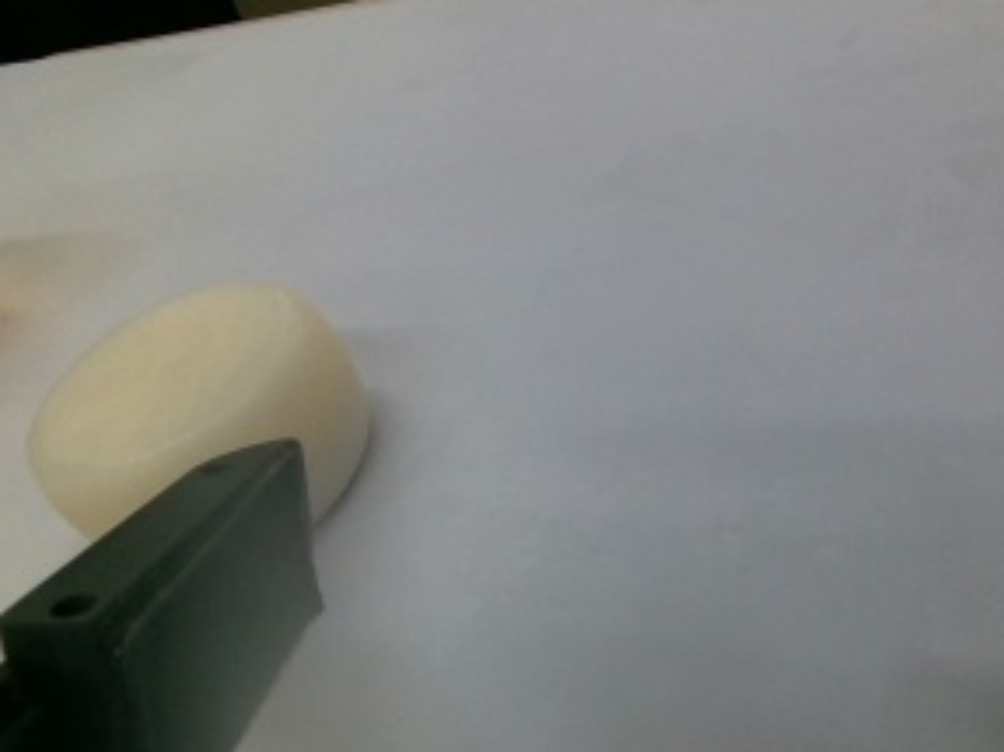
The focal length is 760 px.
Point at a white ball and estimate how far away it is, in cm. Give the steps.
Position in the image: (222, 376)
Endpoints: (37, 420), (361, 395)
Size in the image = √((361 - 37)² + (420 - 395)²) = 325 px
True size ≈ 6.6 cm
Distance from the camera = focal length · true size / size in the image = 760 · 6.6 / 325 = 15.4 cm
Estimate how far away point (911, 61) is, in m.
0.247
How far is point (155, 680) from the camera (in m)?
0.062
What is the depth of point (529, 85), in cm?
30.6
